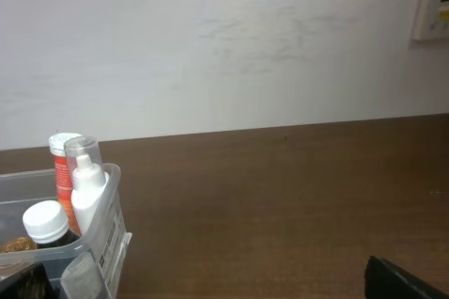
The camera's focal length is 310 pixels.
Relative to my fingertips, how far to the side is the white ribbed cap at (x=43, y=217)? Give it in millimetres. Format: JSON Count right as positive.
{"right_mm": -114}
How far ahead of the fingertips, along the gripper's axis, is the white ribbed cap at (x=43, y=217)? Give it in millimetres. Format: JSON
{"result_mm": 119}
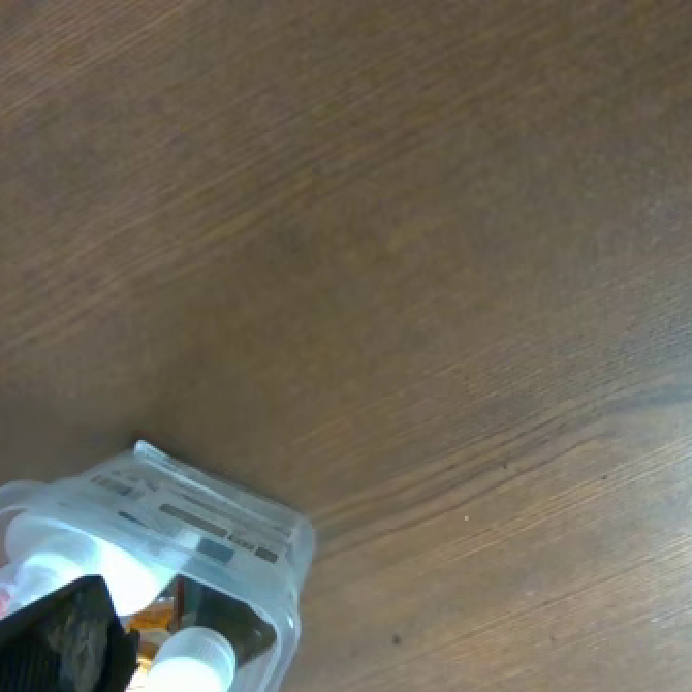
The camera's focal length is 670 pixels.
Relative to my fingertips, how far to the side is the white ribbed cap at (x=193, y=668)? Give it in millimetres. Format: JSON Count right as positive.
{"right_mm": -97}
How far ahead of the fingertips, along the gripper's axis, is the white ribbed cap at (x=193, y=668)? Give it in millimetres. Format: JSON
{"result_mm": 117}
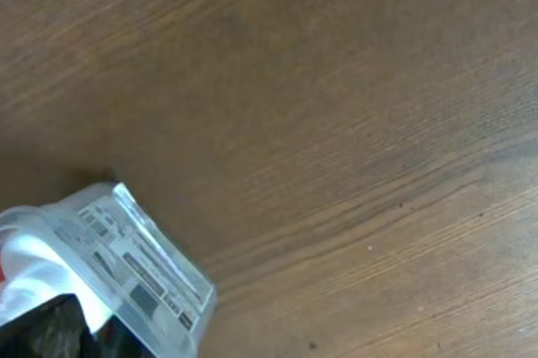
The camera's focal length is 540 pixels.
Relative to my fingertips, how far to the side is the container at (x=97, y=230)? Give it in millimetres. Format: JSON Positive means right.
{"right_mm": -134}
How far ahead of the fingertips, along the gripper's axis, is the container at (x=97, y=230)? Give it in millimetres. Format: JSON
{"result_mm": 166}
